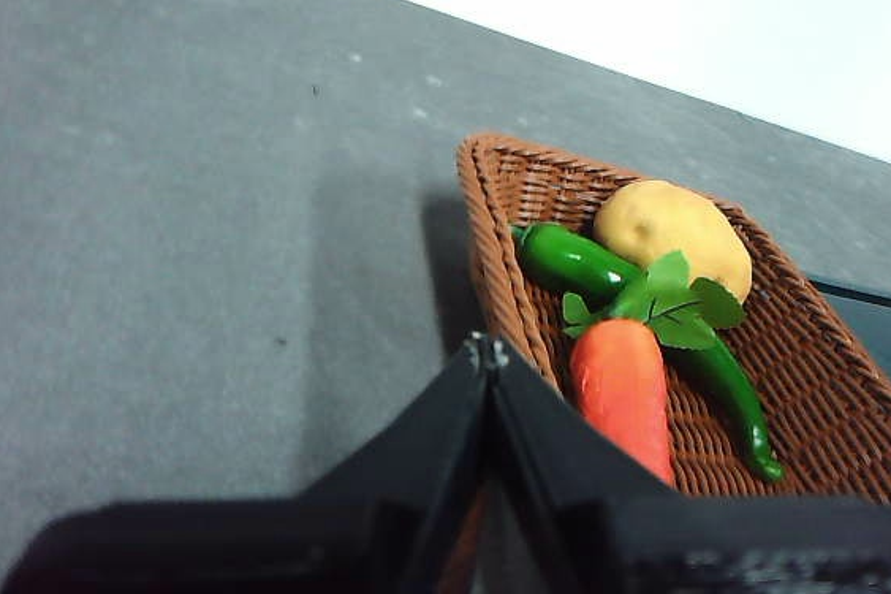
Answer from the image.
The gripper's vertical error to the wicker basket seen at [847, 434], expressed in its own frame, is 133 mm down.
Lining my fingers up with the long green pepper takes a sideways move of 36 mm right.
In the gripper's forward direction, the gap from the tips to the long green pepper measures 226 mm.
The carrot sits 174 mm from the gripper's fingertips.
